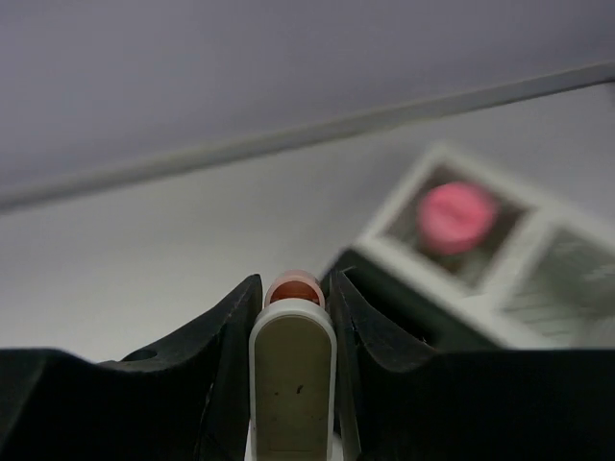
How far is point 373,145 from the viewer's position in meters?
0.449

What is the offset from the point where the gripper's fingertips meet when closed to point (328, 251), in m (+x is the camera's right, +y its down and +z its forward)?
(0.025, 0.000, 0.264)

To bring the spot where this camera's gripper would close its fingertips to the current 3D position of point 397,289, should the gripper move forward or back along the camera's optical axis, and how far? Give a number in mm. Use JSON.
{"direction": "forward", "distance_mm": 107}

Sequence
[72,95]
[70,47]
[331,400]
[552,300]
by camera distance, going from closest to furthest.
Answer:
[331,400]
[552,300]
[70,47]
[72,95]

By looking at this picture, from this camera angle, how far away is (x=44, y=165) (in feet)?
1.669

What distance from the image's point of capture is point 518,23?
37.8 centimetres

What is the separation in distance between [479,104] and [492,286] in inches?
11.45

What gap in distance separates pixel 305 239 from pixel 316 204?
0.146 feet

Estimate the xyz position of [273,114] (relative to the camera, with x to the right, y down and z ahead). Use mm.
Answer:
(-44, -145, 466)

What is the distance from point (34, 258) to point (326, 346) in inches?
20.98

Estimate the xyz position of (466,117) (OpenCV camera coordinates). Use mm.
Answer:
(182, -134, 439)

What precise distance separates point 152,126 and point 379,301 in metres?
0.360

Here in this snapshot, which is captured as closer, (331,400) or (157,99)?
(331,400)

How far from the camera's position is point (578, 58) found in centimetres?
43.1

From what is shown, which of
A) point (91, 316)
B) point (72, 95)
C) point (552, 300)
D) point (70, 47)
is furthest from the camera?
point (91, 316)

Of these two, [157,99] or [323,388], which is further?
[157,99]

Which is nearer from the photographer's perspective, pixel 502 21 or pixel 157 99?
pixel 502 21

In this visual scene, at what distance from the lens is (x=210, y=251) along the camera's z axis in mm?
442

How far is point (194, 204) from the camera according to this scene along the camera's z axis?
0.471m

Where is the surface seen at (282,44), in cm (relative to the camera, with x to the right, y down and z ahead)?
(-2.7, -18.7, 37.4)

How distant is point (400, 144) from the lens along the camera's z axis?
442 millimetres

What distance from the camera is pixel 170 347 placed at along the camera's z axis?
80mm

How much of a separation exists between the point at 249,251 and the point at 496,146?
0.299 metres

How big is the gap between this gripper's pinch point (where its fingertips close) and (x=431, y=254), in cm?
14.2

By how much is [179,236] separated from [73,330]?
0.538 ft

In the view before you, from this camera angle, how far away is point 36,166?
20.05 inches

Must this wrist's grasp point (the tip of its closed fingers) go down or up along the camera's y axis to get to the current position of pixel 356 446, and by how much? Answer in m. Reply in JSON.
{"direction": "down", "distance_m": 0.020}
